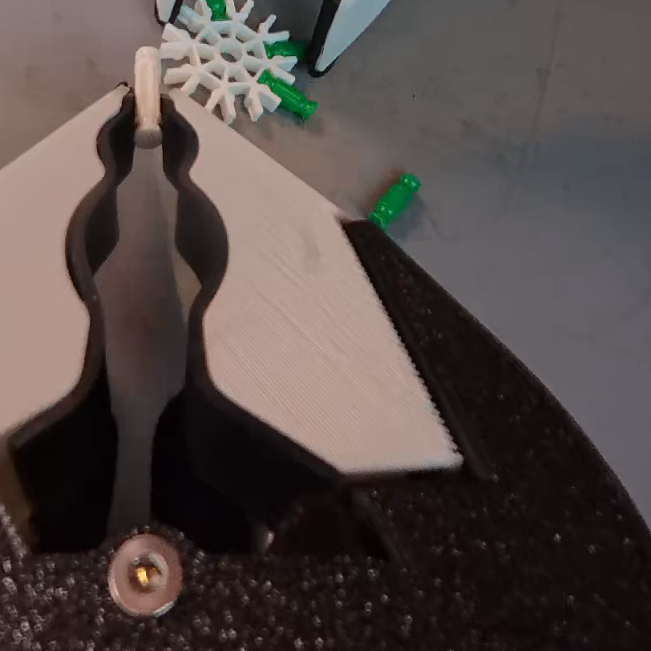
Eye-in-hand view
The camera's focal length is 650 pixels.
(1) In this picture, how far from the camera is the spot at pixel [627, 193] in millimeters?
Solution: 216
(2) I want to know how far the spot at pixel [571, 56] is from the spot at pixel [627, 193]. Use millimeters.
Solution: 46
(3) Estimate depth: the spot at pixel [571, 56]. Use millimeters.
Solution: 217
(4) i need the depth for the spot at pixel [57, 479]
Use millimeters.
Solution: 72
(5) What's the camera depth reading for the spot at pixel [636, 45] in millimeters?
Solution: 229
